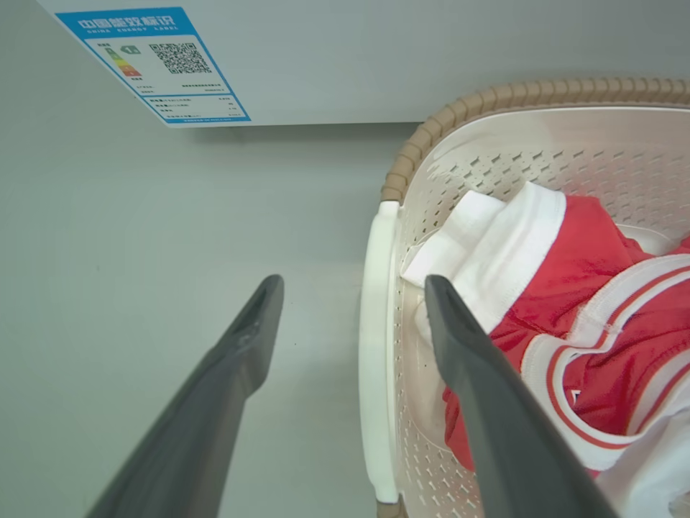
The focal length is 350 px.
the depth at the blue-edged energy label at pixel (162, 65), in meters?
0.215m
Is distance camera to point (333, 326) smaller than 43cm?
Yes
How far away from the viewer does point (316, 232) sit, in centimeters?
30.6cm
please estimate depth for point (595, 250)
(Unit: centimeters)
20.2cm
